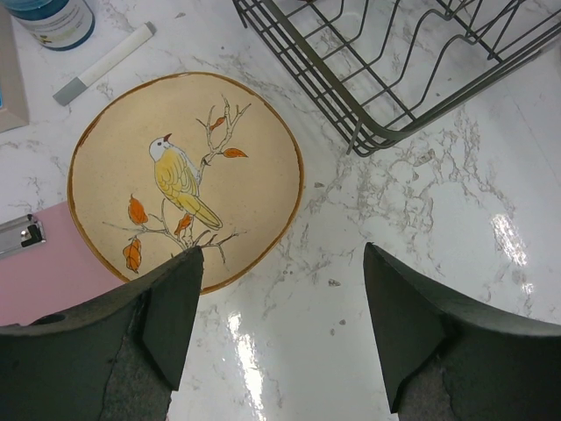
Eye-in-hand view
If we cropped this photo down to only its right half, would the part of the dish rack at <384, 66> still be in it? Yes
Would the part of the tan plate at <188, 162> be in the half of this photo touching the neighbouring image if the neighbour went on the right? No
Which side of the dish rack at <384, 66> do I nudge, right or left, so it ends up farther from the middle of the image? Left
